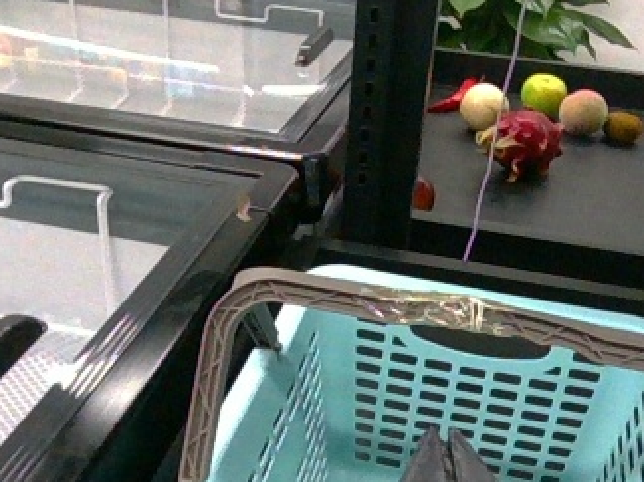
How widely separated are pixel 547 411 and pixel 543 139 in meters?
0.692

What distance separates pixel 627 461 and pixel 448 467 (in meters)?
0.531

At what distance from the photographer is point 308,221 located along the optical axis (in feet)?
3.031

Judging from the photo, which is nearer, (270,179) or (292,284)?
(292,284)

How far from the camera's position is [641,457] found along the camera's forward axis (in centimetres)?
52.7

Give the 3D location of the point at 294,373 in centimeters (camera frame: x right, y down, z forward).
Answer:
(-1.9, 9.4, 55.2)

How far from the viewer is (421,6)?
0.810 meters

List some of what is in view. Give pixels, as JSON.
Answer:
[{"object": "glass-topped freezer", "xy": [24, 217]}]

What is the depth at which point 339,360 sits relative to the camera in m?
0.645

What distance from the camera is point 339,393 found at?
66.0 cm

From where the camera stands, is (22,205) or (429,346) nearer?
(429,346)

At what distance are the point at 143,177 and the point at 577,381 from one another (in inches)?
19.91

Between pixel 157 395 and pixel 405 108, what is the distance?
1.442 feet

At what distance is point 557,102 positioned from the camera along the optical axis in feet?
4.754

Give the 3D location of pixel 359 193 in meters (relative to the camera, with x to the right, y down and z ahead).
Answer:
(0.043, -0.052, 0.897)

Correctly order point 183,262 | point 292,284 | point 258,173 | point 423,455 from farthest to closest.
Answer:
point 258,173, point 183,262, point 292,284, point 423,455

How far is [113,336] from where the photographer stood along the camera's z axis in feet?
1.970

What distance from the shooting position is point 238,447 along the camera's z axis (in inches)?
17.60
